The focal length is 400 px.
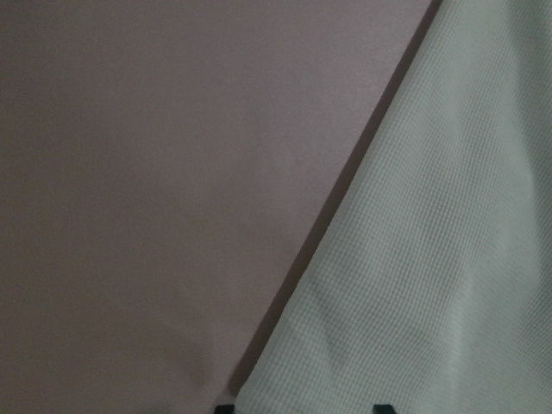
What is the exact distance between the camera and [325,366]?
0.595 ft

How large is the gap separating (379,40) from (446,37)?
1.71 inches

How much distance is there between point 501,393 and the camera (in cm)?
22.1

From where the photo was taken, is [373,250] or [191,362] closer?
[191,362]

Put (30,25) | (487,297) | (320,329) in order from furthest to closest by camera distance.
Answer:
(487,297), (320,329), (30,25)

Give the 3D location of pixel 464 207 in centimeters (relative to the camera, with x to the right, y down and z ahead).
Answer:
(9.8, -0.1, 21.0)

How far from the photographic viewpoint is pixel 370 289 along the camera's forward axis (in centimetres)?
18.7

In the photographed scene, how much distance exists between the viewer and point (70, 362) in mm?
149

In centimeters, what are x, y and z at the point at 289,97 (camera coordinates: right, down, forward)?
(0.6, -5.1, 18.2)

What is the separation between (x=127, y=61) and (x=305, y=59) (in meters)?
0.078

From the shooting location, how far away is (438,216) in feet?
0.674

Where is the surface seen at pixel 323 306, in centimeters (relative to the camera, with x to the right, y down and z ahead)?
(2.2, 4.4, 18.4)

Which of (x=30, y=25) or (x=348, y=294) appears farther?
(x=348, y=294)

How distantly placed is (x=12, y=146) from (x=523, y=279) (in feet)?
0.856

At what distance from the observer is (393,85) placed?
0.670 feet

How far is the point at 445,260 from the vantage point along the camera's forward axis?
0.205 m

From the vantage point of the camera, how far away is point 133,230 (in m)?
0.157

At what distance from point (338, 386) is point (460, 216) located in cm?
10.6

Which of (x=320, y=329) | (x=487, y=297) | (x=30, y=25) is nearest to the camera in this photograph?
(x=30, y=25)

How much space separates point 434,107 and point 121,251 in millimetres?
170

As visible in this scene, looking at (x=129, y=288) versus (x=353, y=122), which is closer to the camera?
(x=129, y=288)

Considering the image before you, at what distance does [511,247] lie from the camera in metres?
0.226

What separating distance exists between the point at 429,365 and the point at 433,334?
15 millimetres
